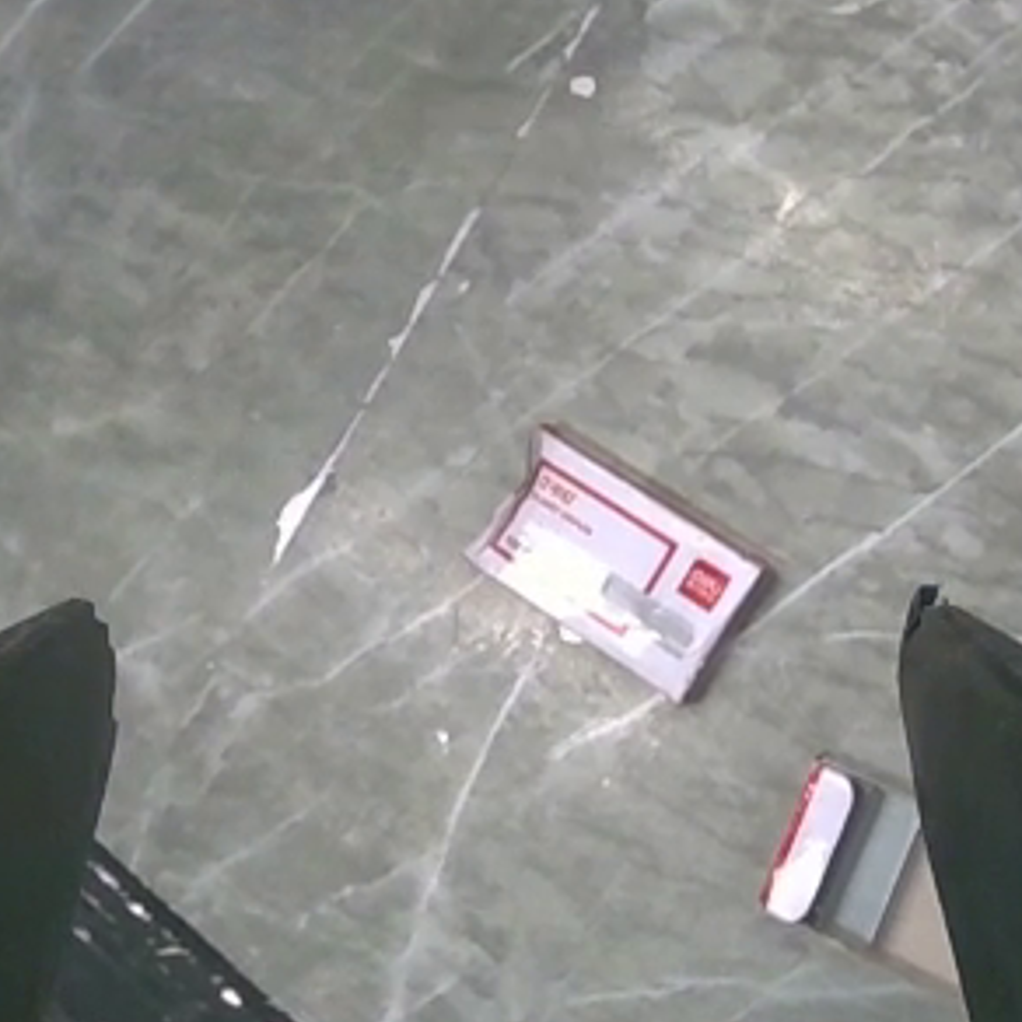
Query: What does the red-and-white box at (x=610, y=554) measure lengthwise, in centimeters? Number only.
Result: 6.2
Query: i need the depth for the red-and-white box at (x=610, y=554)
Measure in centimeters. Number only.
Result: 33.8
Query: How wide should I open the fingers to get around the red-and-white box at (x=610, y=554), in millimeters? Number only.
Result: 41
